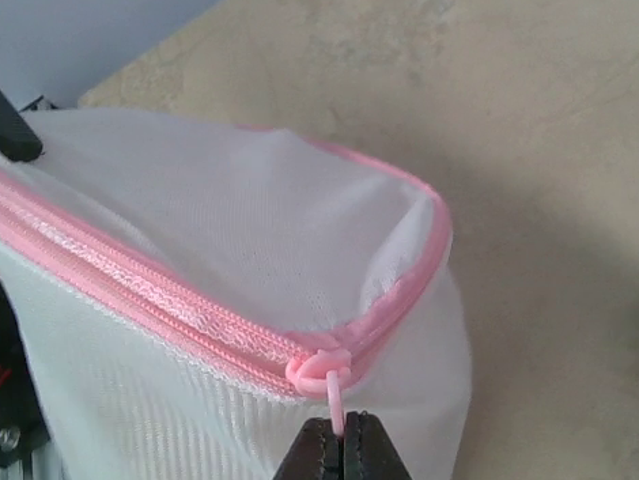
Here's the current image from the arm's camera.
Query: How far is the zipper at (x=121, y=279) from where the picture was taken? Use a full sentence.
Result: The z-distance from the camera to the zipper at (x=121, y=279) is 4.6 in.
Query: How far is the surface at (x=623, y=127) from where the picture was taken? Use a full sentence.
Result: The z-distance from the camera to the surface at (x=623, y=127) is 11.7 in.
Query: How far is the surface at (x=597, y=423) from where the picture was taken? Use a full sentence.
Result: The z-distance from the camera to the surface at (x=597, y=423) is 8.8 in.
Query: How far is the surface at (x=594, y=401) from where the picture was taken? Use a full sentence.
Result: The z-distance from the camera to the surface at (x=594, y=401) is 9.0 in.
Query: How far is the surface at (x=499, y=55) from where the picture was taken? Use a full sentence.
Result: The z-distance from the camera to the surface at (x=499, y=55) is 14.4 in.
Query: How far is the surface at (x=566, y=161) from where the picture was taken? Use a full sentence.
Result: The z-distance from the camera to the surface at (x=566, y=161) is 11.8 in.
